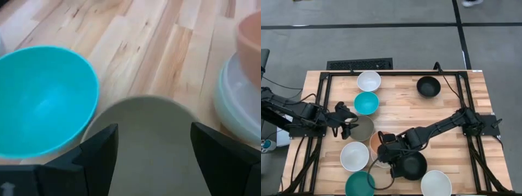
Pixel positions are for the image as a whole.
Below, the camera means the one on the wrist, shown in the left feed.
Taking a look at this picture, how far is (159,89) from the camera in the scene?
31.4 centimetres

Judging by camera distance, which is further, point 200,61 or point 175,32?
point 175,32

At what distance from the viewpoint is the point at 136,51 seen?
1.157 feet

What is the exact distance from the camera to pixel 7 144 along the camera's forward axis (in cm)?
21.1

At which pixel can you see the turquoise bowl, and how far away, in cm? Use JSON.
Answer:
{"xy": [30, 101], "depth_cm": 26.7}

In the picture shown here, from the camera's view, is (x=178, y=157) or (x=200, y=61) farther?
(x=200, y=61)

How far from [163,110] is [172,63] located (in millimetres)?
148

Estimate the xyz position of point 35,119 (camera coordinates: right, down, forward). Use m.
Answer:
(-0.139, 0.031, 0.262)

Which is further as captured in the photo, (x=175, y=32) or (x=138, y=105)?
(x=175, y=32)

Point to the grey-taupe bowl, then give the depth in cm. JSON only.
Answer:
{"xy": [147, 136], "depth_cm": 25.6}

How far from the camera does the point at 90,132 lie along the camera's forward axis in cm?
19.8

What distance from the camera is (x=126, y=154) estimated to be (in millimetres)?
251

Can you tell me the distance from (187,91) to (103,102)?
0.150m

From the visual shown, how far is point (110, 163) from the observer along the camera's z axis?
8.6 centimetres

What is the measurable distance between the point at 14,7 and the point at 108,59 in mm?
245

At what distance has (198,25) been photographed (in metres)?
0.400

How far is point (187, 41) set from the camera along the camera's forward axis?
374 mm

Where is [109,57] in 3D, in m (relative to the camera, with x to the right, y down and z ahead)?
(-0.041, -0.078, 0.341)

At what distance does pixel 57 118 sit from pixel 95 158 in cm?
22.0
